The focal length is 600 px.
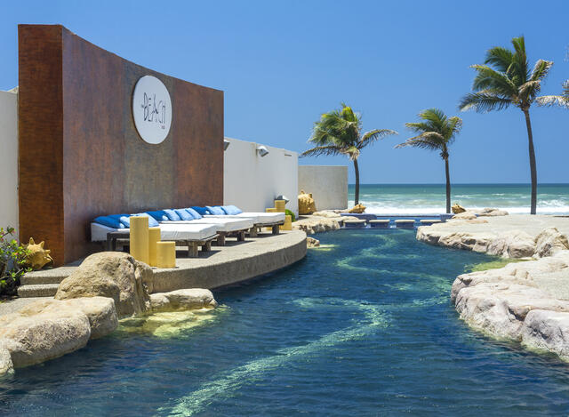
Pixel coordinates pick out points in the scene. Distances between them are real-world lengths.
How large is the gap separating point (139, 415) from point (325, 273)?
7312 mm

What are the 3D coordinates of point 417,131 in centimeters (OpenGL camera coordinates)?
(669, 390, -3011)

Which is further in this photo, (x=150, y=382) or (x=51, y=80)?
(x=51, y=80)

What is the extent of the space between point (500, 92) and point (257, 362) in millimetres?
22539

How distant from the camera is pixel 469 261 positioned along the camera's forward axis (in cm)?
1362

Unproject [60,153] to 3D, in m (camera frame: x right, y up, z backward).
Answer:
(-3.39, 0.84, -9.07)

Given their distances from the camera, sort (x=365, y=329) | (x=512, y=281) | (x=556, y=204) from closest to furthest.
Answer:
(x=365, y=329) < (x=512, y=281) < (x=556, y=204)

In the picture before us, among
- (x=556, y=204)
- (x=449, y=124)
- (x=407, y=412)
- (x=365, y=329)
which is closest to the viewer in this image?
(x=407, y=412)

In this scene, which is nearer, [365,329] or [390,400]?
[390,400]

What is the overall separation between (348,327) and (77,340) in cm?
320

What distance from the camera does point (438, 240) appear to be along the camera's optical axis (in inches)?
682

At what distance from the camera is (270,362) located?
241 inches

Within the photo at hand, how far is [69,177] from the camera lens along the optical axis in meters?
9.41

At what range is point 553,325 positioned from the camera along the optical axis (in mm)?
6223

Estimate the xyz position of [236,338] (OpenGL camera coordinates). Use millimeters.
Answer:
(-554, -1513, -6969)

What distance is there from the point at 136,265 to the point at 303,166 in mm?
21882

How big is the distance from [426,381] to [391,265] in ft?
25.1

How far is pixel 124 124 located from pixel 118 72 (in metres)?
0.99

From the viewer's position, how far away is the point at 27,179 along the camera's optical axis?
8961mm

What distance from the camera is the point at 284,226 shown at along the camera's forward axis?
55.5 ft

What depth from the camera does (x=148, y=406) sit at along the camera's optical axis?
491cm

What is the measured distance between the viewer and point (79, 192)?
9859 mm

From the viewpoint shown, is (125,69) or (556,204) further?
(556,204)
